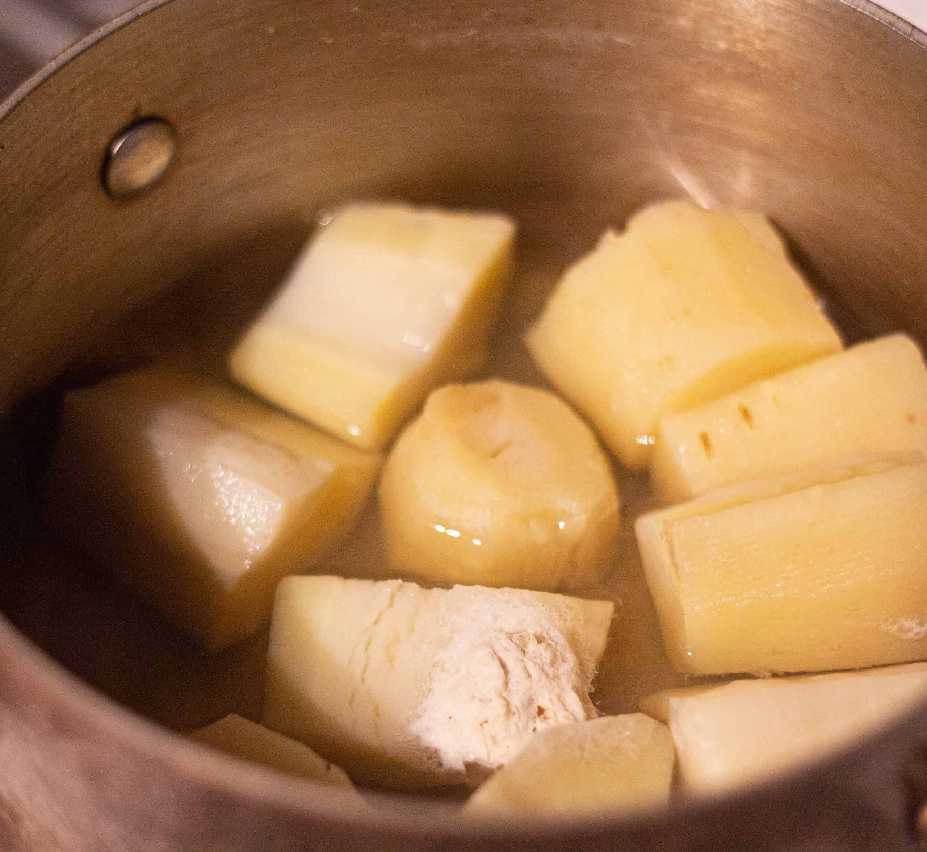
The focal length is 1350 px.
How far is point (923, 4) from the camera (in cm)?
25.0
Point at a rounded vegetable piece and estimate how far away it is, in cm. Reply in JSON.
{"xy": [500, 491], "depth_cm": 22.2}
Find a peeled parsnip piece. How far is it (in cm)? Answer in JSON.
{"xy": [427, 674], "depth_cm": 20.4}
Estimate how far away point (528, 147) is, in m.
0.27
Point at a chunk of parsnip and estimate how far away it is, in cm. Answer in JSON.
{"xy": [200, 495], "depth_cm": 22.3}
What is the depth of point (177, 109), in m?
0.23
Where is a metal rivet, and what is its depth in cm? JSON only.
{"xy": [138, 158], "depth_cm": 23.2}
